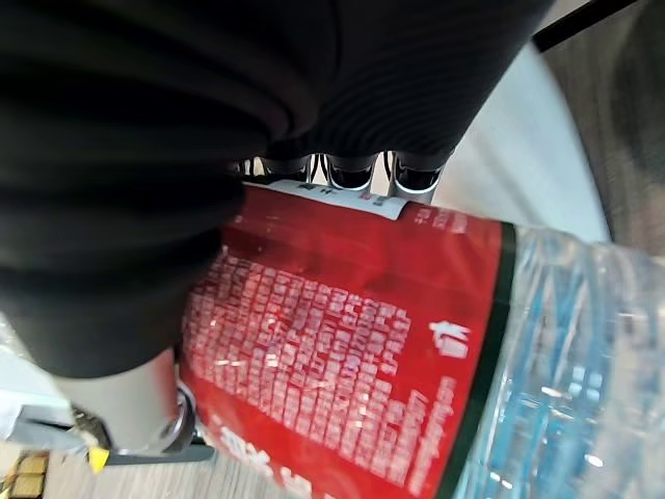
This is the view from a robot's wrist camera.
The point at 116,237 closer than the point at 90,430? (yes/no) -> yes
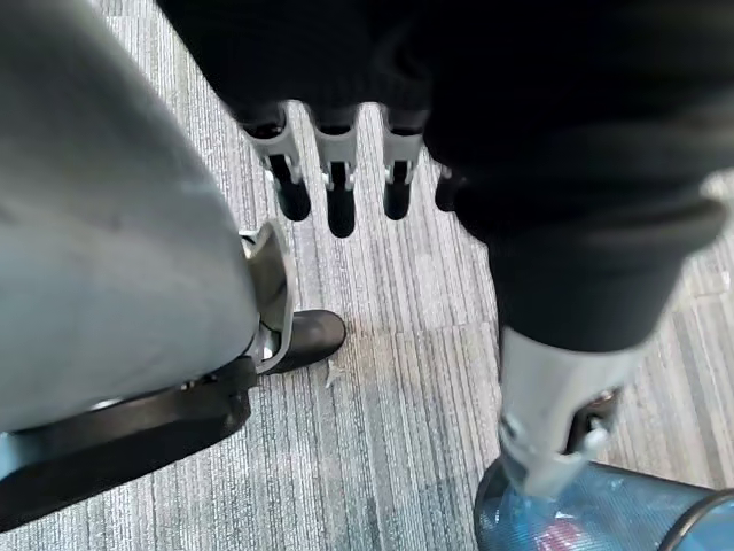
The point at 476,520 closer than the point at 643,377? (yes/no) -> yes
